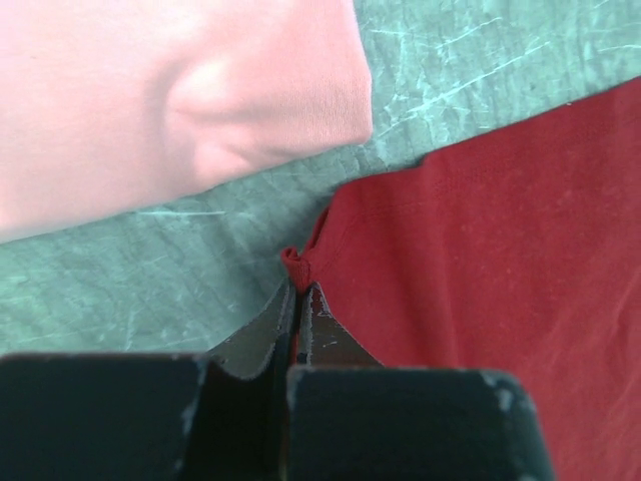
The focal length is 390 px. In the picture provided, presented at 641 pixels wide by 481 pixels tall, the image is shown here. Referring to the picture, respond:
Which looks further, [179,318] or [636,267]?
[636,267]

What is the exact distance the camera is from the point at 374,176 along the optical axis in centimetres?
19.3

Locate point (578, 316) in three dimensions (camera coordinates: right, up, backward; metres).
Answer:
(0.177, -0.050, -0.265)

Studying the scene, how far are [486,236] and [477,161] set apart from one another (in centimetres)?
4.6

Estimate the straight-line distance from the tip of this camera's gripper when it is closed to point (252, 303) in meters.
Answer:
0.058

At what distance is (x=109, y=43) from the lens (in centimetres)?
11.5

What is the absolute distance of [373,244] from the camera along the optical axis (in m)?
0.201

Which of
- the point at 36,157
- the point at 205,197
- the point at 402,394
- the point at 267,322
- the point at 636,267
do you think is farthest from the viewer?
the point at 636,267

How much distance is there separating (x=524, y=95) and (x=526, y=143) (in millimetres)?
26

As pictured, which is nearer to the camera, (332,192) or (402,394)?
(402,394)

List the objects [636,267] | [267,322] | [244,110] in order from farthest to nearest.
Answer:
1. [636,267]
2. [244,110]
3. [267,322]

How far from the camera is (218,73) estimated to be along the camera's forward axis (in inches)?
5.30

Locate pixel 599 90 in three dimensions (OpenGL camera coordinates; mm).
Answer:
(165, 90, -228)

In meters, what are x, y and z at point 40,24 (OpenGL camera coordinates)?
(-0.079, 0.062, -0.110)

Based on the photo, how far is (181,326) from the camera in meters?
0.190

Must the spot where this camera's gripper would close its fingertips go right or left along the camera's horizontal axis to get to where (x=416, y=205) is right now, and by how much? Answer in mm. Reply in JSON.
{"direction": "right", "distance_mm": 56}

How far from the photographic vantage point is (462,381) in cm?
3.3

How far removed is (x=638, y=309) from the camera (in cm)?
27.6

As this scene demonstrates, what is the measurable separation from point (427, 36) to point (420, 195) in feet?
0.247

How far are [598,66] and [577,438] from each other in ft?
0.883

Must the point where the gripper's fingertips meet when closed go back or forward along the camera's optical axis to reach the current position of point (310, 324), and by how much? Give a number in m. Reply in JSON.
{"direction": "back", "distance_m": 0.050}

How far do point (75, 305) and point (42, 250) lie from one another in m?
0.028

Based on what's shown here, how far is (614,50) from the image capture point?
22.2 centimetres

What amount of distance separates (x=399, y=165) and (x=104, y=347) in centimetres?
16.7

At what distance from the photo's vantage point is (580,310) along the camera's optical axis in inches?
10.39

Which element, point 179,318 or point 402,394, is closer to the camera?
point 402,394

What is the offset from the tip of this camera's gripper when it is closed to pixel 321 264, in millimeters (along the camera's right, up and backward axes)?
(7, 7, -42)
